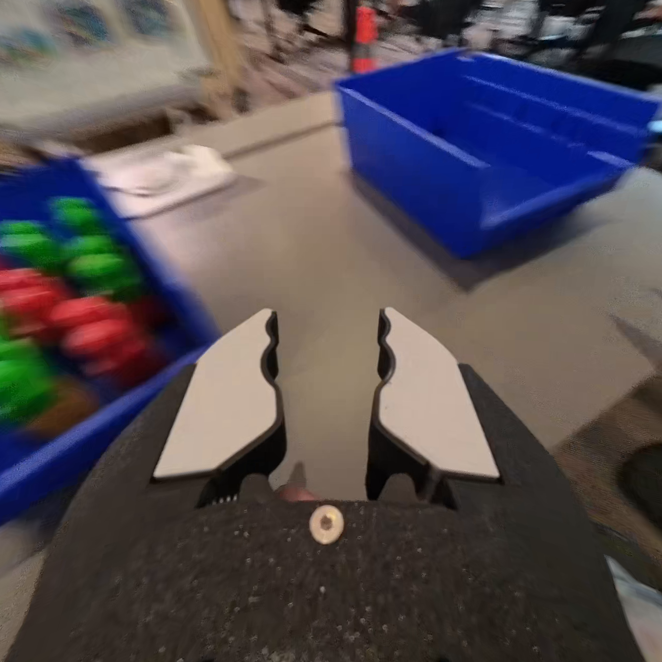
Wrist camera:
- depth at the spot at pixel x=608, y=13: 1281 mm
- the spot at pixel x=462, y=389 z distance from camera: 82 mm
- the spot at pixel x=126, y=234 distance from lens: 246 mm
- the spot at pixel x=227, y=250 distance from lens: 349 mm
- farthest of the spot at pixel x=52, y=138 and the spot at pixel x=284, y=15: the spot at pixel x=284, y=15
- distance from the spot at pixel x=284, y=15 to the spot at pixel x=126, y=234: 6360 mm
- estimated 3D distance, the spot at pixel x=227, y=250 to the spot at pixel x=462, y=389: 338 mm
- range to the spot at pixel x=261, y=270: 324 mm
